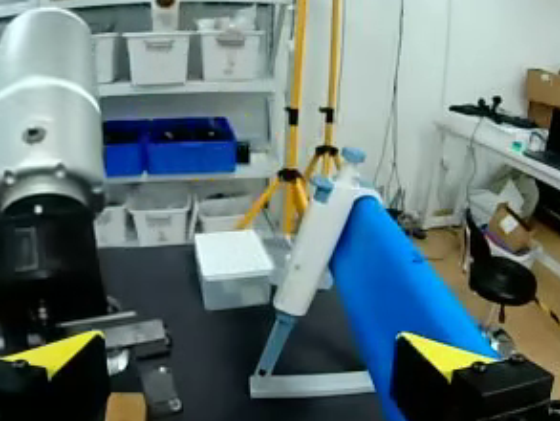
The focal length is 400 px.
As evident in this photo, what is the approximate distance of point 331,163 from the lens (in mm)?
2162

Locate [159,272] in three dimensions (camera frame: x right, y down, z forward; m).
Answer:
(-0.204, 0.107, 0.661)

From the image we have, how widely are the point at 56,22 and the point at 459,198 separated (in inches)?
111.09

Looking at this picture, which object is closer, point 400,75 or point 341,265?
point 341,265

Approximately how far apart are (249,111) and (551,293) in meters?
2.10

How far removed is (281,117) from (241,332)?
1895 millimetres

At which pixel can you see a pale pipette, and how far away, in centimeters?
[312,238], 30.3 centimeters

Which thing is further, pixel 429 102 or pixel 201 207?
pixel 429 102

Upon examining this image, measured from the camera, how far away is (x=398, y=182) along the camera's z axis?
275.6 cm

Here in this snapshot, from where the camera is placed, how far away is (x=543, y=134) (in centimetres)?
184.3

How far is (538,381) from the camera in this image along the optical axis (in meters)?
0.07

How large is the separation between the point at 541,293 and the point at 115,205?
238.5 cm

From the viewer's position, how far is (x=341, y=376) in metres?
0.45

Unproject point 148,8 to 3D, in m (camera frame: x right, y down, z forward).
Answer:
(-0.699, -1.088, 1.898)

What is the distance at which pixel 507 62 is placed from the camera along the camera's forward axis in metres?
2.62

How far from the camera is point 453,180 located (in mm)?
2809

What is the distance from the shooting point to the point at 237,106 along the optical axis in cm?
232.8

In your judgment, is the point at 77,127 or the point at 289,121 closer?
the point at 77,127
